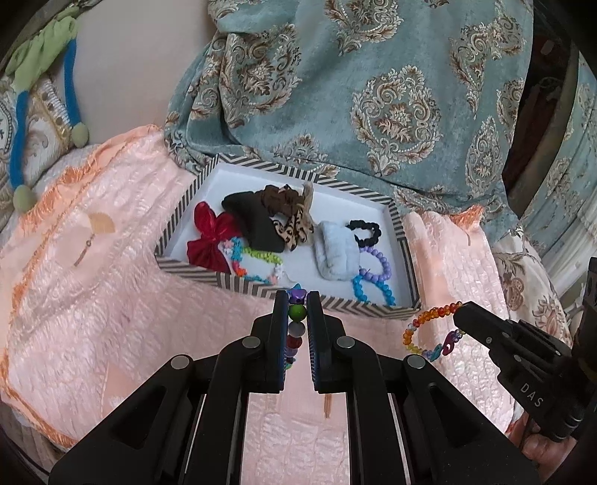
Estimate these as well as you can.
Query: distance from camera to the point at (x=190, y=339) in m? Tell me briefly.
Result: About 0.202 metres.
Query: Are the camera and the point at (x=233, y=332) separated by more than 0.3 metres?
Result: No
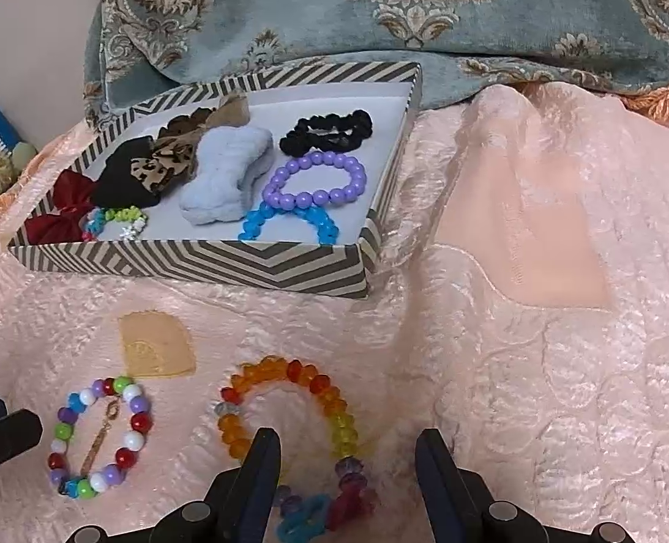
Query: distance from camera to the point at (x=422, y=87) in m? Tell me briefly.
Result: About 0.296 metres.
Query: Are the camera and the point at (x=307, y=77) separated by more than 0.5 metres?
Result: No
